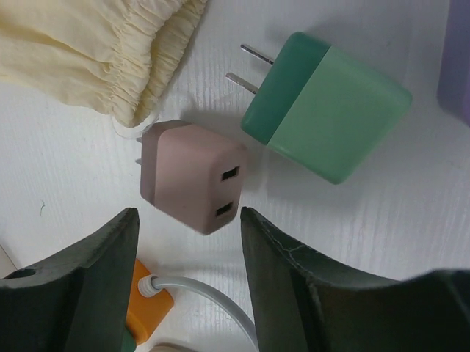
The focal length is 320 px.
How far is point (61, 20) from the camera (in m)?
0.139
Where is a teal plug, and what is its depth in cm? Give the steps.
Position in the image: (328, 105)
Edges: (282, 154), (340, 50)
Apparent span = √((340 - 282)² + (154 - 50)²) = 119 px
Actual span ≈ 4.1 cm
Depth = focal length · actual span / apparent span = 320 · 4.1 / 119 = 11.0 cm
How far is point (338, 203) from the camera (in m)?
0.146
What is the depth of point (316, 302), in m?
0.059
